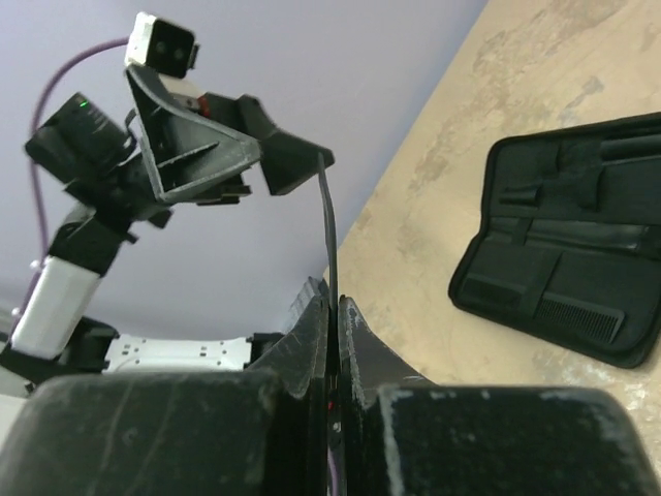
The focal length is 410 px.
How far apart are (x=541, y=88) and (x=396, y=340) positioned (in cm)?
38.7

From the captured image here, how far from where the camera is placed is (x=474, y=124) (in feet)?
2.018

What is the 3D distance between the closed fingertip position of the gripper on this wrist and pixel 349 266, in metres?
0.636

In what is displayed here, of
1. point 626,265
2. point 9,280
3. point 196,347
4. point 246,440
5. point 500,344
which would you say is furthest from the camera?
point 9,280

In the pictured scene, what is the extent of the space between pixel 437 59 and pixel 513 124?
30.5 cm

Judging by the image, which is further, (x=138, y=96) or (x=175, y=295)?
(x=175, y=295)

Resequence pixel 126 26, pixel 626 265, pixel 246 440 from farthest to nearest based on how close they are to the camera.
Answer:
pixel 126 26 → pixel 626 265 → pixel 246 440

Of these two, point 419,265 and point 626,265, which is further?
point 419,265

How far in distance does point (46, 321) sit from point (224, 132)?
34.7 centimetres

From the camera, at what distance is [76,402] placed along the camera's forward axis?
0.032 meters

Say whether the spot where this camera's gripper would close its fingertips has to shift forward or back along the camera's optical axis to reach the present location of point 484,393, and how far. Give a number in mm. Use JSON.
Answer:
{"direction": "back", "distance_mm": 116}

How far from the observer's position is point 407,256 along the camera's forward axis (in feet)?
2.078

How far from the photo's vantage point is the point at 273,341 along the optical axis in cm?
60.5

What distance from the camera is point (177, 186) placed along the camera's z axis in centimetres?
28.5

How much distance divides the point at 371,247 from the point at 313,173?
0.404 metres

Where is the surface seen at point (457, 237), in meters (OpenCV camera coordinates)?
(0.160, -0.023, 0.551)

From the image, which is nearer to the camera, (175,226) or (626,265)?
(626,265)

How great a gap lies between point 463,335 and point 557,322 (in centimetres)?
12.2

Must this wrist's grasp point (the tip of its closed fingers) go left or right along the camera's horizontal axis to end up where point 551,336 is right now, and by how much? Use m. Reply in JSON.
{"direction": "right", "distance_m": 0.196}

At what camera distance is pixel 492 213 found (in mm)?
492

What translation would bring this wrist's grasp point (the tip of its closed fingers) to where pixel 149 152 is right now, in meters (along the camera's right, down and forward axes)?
(-0.131, -0.089, 0.132)

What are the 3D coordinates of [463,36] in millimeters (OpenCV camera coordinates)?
(235, -411, 761)

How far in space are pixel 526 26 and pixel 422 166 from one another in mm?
253

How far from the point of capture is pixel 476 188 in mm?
555

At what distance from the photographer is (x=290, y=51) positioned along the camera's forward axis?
701 mm

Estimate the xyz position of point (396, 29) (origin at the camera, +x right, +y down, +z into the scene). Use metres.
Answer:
(0.104, -0.406, 0.728)

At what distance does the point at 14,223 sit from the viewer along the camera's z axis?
2.286 ft
